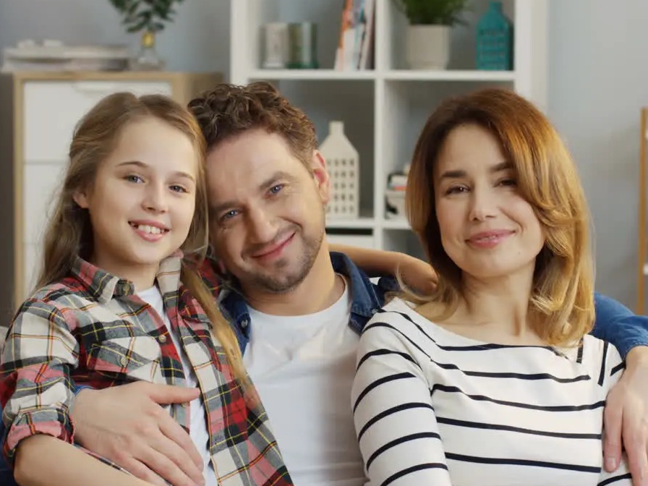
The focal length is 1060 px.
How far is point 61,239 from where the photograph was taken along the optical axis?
1.47m

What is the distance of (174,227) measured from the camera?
1442 millimetres

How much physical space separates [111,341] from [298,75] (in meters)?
2.05

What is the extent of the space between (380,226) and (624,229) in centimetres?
92

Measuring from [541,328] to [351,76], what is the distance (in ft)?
6.35

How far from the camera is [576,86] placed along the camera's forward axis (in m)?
3.62

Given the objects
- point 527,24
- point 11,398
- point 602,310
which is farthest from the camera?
point 527,24

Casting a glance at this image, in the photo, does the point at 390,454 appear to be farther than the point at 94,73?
No

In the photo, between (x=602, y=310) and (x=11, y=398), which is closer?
(x=11, y=398)

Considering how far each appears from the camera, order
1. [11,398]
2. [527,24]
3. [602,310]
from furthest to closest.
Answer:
[527,24]
[602,310]
[11,398]

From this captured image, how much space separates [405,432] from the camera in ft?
4.13

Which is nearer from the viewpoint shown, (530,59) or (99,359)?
(99,359)

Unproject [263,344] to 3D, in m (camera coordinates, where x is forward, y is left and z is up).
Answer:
(1.57, 0.09, -0.15)

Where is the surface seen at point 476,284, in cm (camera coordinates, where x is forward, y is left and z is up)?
(145, -21, -6)

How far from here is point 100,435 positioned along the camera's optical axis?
126cm

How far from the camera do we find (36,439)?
1198 millimetres

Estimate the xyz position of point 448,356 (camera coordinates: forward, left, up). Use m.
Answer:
(1.36, -0.16, -0.15)

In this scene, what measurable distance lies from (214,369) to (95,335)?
7.6 inches

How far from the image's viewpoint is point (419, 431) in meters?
1.26

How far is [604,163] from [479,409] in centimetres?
248

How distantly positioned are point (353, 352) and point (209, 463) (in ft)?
0.90

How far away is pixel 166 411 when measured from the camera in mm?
1335

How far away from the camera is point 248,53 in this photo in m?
3.28
